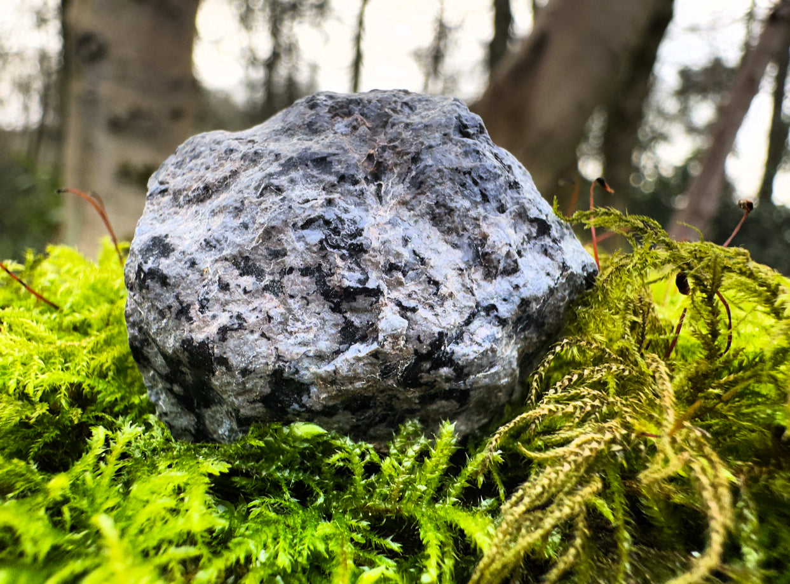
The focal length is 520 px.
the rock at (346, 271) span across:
70 mm
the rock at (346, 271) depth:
77 mm
